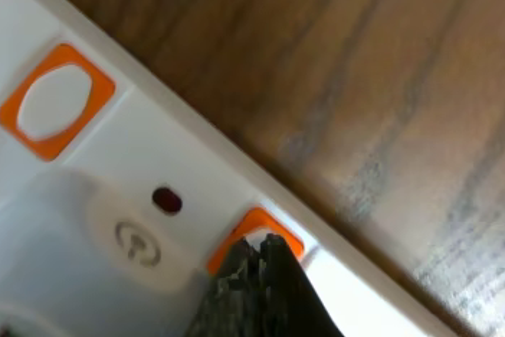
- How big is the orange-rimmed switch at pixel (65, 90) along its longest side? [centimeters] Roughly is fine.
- 2 cm
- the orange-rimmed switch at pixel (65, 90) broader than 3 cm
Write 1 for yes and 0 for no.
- 0
